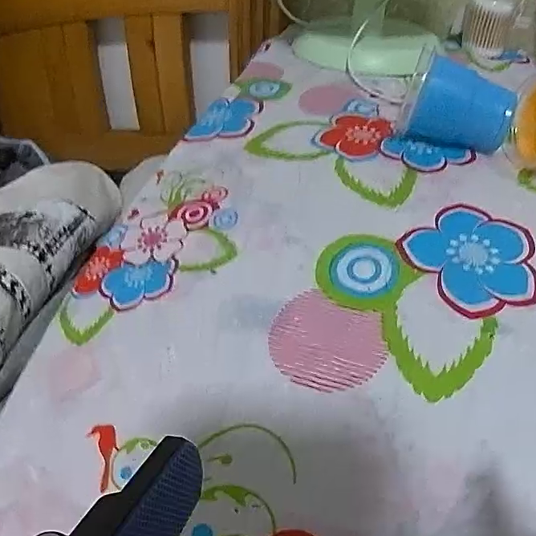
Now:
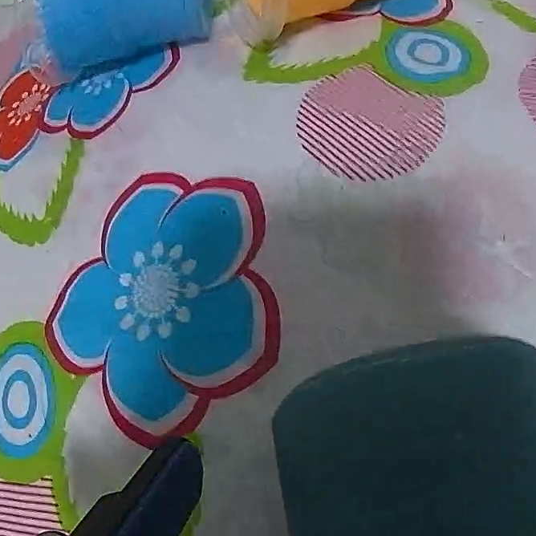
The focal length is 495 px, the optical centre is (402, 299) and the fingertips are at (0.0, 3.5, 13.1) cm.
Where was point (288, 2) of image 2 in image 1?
out of view
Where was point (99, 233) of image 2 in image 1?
[433, 217]
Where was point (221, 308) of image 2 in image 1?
[511, 272]
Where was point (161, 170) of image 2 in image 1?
[473, 205]
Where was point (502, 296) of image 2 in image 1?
out of view
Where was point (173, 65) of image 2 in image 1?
[473, 159]
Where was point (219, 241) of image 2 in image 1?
[511, 246]
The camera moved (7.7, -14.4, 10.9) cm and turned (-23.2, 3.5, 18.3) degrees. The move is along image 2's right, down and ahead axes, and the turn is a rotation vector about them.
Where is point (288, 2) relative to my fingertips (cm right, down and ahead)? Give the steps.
Match in image 1: out of view, so can't triangulate
Depth ≈ 16.0 cm
Right of the camera ≈ -4.3 cm
Down from the camera ≈ -11.3 cm
Offset = (right, down, depth) - fingertips = (-4.3, -11.3, 16.0) - (0.0, 3.5, 13.1) = (-4.3, -14.8, 2.9) cm
Would closing now pinch that exact spot? no
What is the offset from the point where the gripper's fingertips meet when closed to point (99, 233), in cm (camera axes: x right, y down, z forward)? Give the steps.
Match in image 1: (433, 217)
Lens distortion: significant, but it mostly cancels in the depth
Without the rotation = (433, 217) rotated by (23.2, -3.5, -18.3) degrees = (338, -16)
Shift in y = -16 - 233 = -249 px
Pixels from centre = -16 - 299 = -315 px
Depth = (focal length * move down - pixels from centre * move ahead) / shift = (495 * (-14.4) - (-315) * 10.9) / (-249) = (-7128 - (-3433.5)) / (-249) = -3694.5 / (-249) = 14.8 cm
Right of the camera ≈ -10.5 cm
Down from the camera ≈ -2.3 cm
Offset = (right, down, depth) - fingertips = (-10.5, -2.3, 14.8) - (0.0, 3.5, 13.1) = (-10.5, -5.8, 1.7) cm
Would closing now pinch that exact spot? no
